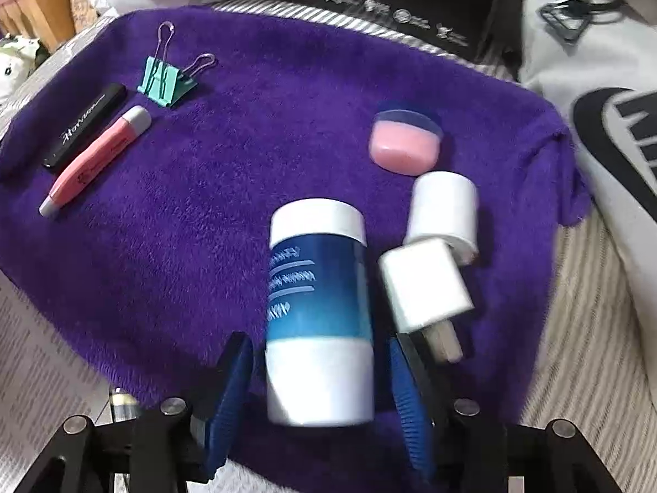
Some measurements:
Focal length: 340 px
- Sliding the white bottle at 320,353 toward the white roll at 443,197? Push it left or right, as the camera sees it?
- Right
- Which way in the image should the white bottle at 320,353 be dragged so it ends up nearer the white roll at 443,197, right or left?
- Right
- Sweeping upward from the bottom border of the picture, would the white roll at 443,197 be reached after the white bottle at 320,353?
- Yes
- If the photo were rotated 90 degrees clockwise, which would be further right: the white bottle at 320,353 or the white roll at 443,197?
- The white roll
